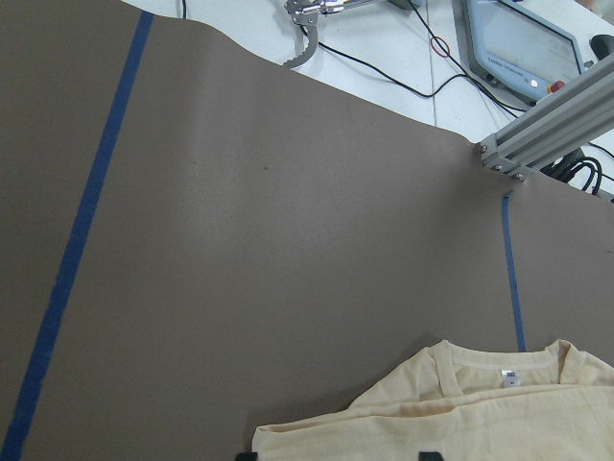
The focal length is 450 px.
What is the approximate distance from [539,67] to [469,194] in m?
0.50

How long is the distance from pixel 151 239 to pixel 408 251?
22.5 cm

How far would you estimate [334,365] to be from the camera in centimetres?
33.6

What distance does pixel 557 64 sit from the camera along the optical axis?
85.0 cm

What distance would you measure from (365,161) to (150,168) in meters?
0.20

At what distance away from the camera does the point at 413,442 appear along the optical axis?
33.4 cm

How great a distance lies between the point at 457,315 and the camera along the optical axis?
16.05 inches

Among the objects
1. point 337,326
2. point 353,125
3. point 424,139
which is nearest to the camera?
point 337,326

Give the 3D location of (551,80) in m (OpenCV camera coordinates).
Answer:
(0.446, -0.280, 0.814)

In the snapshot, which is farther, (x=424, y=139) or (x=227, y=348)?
(x=424, y=139)

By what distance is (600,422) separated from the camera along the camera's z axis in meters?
0.44

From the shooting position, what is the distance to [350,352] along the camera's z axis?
34.6 centimetres

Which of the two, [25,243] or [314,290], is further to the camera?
[314,290]

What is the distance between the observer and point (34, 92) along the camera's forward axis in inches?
12.12

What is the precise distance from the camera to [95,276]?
283 millimetres

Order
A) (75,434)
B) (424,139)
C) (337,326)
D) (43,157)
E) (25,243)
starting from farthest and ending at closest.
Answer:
(424,139), (337,326), (43,157), (25,243), (75,434)

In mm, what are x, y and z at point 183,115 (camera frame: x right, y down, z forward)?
(-98, -93, 355)

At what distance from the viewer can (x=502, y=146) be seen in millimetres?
477

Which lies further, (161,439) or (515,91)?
(515,91)

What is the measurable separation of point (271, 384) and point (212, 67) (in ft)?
0.87

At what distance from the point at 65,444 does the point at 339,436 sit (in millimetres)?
171

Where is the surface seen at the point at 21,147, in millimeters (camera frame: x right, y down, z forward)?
(-187, -56, 291)

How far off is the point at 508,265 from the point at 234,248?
0.30m
